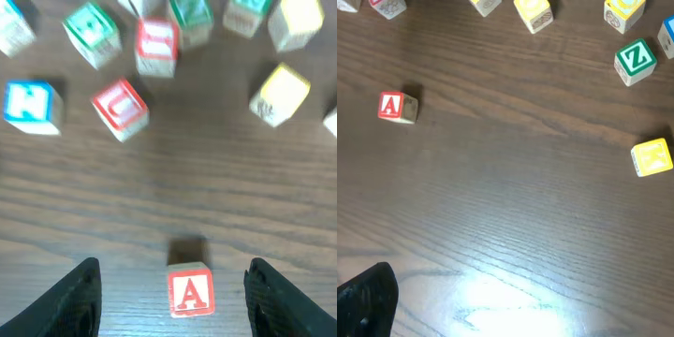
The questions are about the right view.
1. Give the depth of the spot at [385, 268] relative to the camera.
roughly 9.7 cm
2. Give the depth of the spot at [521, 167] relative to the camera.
roughly 34.2 cm
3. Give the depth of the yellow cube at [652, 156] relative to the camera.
roughly 27.3 cm
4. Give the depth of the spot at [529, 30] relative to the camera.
roughly 34.6 cm
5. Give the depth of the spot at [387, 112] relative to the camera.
roughly 36.1 cm
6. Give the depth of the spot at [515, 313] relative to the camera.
roughly 33.5 cm
